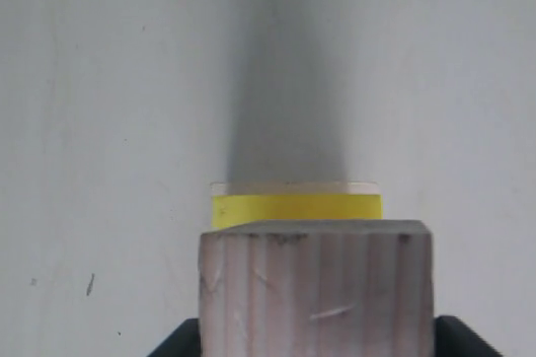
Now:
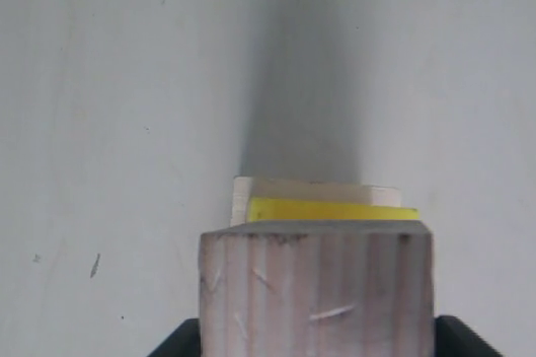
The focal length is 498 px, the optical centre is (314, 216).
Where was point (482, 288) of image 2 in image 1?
[477, 282]
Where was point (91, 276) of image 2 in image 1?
[87, 294]
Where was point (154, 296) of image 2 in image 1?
[148, 310]
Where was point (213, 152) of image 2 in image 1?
[198, 166]
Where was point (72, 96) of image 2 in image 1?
[61, 122]
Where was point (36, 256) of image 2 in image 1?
[33, 278]
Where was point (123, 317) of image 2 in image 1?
[119, 333]
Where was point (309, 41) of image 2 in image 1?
[286, 51]
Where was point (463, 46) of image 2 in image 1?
[439, 43]
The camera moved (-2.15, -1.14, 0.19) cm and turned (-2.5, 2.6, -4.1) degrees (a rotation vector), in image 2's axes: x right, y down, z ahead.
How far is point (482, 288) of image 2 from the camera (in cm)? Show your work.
In image 1: (477, 282)
Lens distortion: small
Corrected for the turn = (477, 282) rotated by (2.5, -2.6, 4.1) degrees = (447, 270)
Parallax in x = 447 − 482 = -35 px
Pixels from centre = 447 − 314 = 133 px
Depth = (focal length × move right − pixels from centre × move ahead) ÷ parallax = (498 × (-2.15) − 133 × 0.19) ÷ (-35) = (-1070.7 − 25.27) ÷ (-35) = -1095.97 ÷ (-35) = 31.3 cm
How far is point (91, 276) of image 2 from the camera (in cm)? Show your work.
In image 1: (87, 294)
Lens distortion: small
Corrected for the turn = (87, 294) rotated by (2.5, -2.6, 4.1) degrees = (56, 256)
Parallax in x = 56 − 91 = -35 px
Pixels from centre = 56 − 314 = -258 px
Depth = (focal length × move right − pixels from centre × move ahead) ÷ parallax = (498 × (-2.15) − (-258) × 0.19) ÷ (-35) = (-1070.7 − (-49.02)) ÷ (-35) = -1021.68 ÷ (-35) = 29.2 cm
